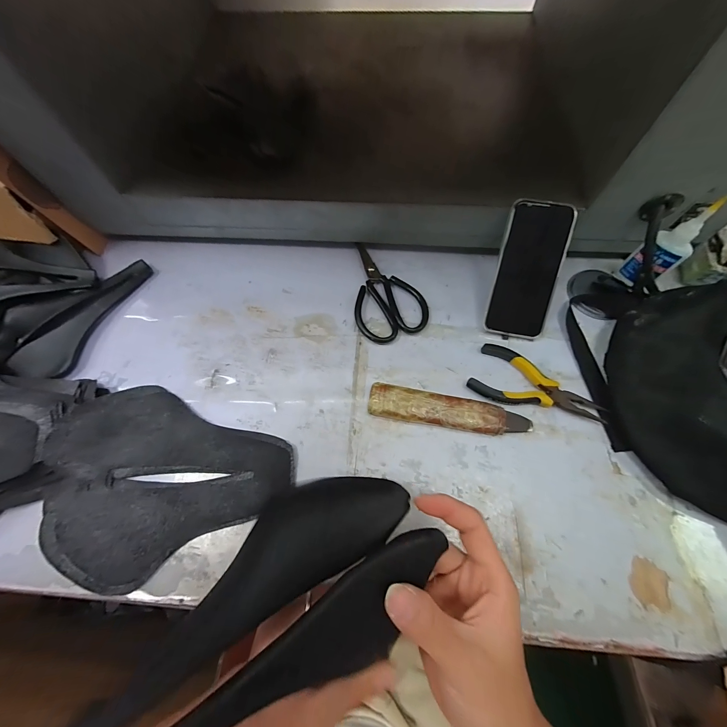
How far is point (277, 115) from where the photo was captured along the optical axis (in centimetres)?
47.2

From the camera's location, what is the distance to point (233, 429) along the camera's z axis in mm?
376

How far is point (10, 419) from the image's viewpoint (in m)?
0.34

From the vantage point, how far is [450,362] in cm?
40.5

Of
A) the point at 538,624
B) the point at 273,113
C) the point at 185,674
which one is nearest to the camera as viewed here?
the point at 185,674

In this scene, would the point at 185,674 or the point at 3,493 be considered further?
the point at 3,493

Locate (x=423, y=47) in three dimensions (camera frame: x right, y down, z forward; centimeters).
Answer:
(10.3, -54.4, 53.2)

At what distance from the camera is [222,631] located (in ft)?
0.62

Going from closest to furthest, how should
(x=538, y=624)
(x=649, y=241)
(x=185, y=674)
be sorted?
(x=185, y=674)
(x=538, y=624)
(x=649, y=241)

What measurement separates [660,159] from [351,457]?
482 mm

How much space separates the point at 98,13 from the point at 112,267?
0.31 m

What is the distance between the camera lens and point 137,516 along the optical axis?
0.33m

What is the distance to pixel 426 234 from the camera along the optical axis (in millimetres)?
448

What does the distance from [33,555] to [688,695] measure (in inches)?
52.01

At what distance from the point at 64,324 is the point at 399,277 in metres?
0.46

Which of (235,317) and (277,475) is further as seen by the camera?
(235,317)

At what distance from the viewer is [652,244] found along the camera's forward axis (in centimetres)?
38.2

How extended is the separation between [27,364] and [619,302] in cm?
78.2

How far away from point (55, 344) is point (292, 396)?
326 mm

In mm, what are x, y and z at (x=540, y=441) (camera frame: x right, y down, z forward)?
(207, 91, 362)

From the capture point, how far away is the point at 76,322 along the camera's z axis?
423 mm

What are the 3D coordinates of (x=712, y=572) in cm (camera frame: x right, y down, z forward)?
(35.1, 21.1, 31.1)

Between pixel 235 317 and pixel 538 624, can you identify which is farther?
pixel 235 317
